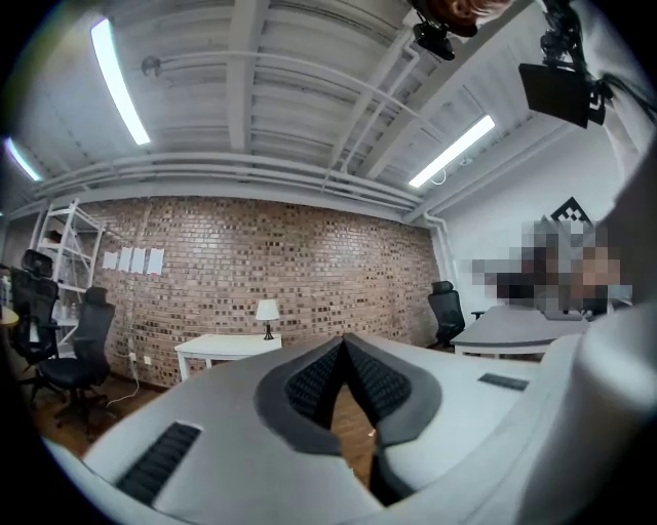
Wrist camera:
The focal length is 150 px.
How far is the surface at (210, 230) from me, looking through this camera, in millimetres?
Close to 1434 millimetres.
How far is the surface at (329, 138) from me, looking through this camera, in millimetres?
Close to 1566 millimetres.
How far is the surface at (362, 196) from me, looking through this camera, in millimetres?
Close to 2264 millimetres.
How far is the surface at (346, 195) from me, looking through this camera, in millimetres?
Close to 2032 millimetres.
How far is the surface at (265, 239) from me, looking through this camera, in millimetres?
Close to 1670 millimetres.
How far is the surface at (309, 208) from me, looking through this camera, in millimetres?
Close to 1998 millimetres.
